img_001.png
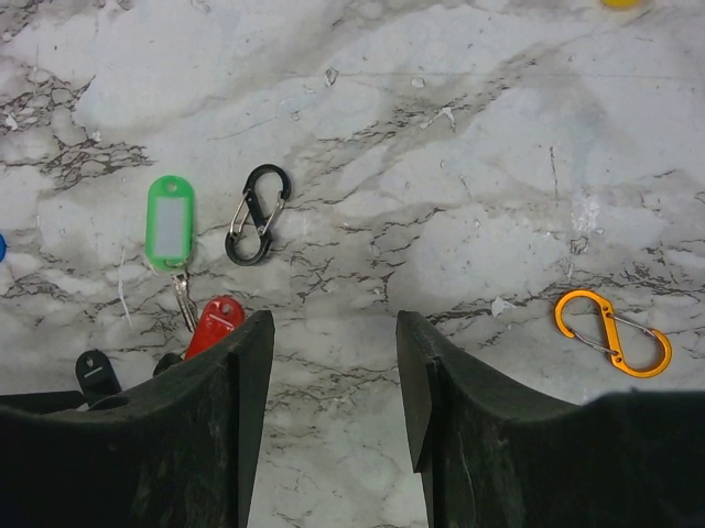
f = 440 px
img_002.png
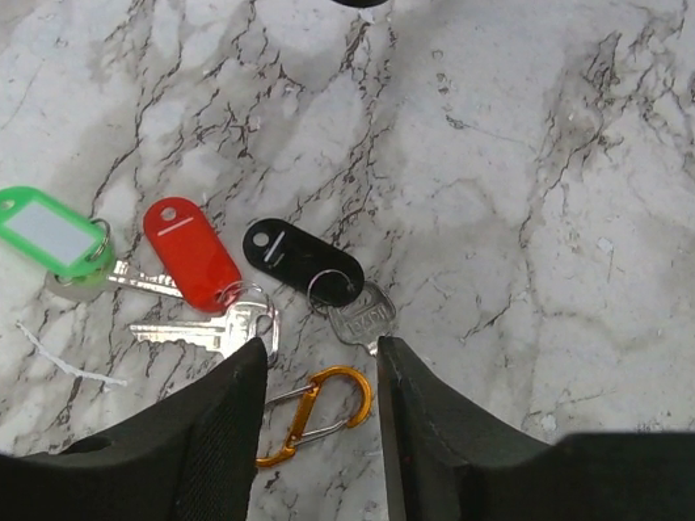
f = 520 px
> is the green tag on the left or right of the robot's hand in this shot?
left
